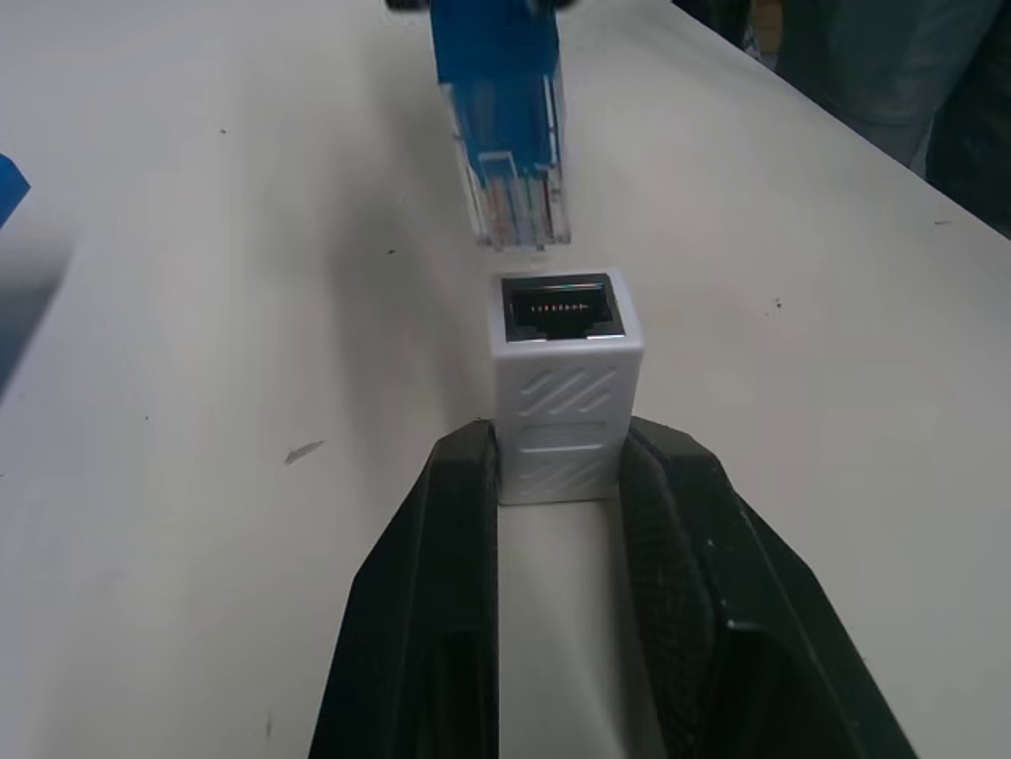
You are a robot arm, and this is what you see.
### In the real world, how wide is the white coupler? Tell me briefly.
It measures about 2.0 centimetres.

### What distance is the white coupler from the camera at? Tell me briefly.
Roughly 8.7 centimetres.

